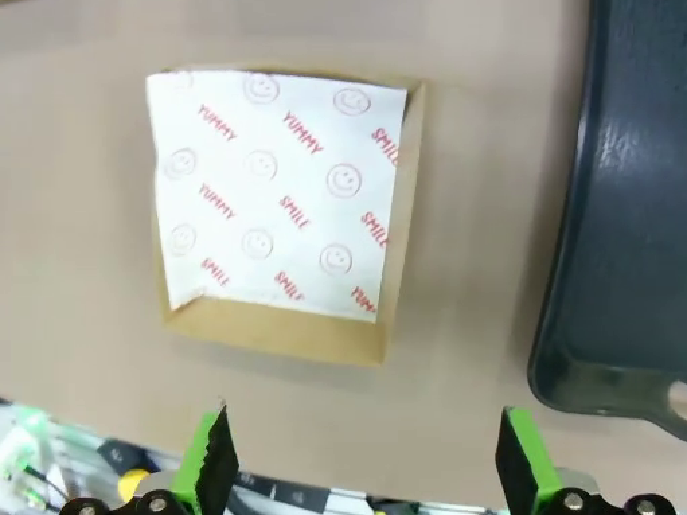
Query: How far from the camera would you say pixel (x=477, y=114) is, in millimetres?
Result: 228 mm
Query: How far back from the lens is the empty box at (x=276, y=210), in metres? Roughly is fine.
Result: 0.26 m
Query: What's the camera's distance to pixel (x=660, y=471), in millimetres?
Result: 269 mm
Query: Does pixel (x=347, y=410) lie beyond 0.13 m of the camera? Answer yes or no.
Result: Yes
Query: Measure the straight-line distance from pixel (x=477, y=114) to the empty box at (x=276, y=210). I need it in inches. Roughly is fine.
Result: 5 in
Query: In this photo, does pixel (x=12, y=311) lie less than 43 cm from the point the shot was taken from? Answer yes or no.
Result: Yes
